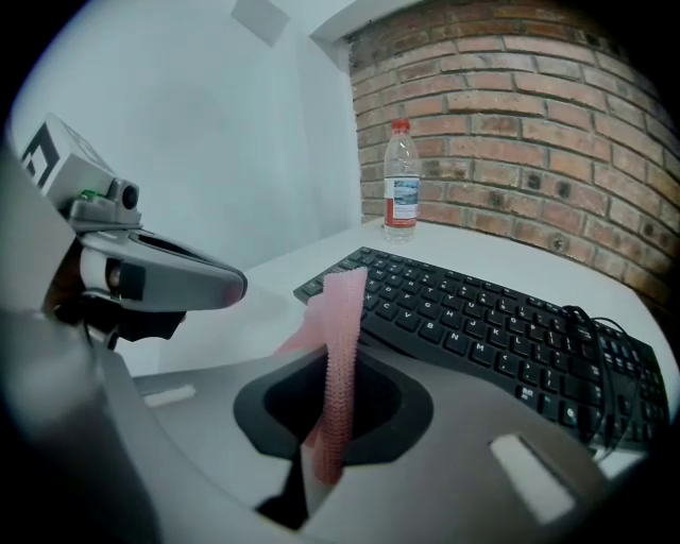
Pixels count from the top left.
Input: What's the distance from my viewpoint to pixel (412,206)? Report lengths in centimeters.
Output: 26.6
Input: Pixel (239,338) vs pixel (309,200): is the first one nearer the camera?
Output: yep
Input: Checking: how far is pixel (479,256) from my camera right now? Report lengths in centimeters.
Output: 23.2
